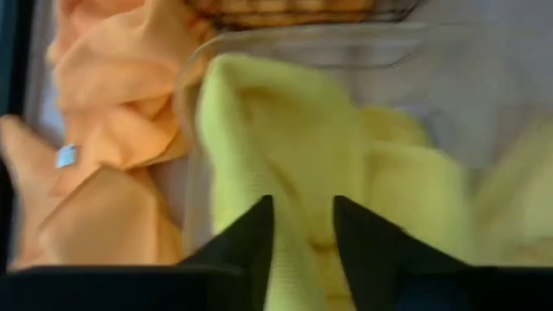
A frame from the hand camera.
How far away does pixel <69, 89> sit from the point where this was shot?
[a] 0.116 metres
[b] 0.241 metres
b

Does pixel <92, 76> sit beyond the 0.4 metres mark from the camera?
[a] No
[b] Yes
a

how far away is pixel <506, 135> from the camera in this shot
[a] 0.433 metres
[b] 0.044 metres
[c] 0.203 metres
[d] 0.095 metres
c

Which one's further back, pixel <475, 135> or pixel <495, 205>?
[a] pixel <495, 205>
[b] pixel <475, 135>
b

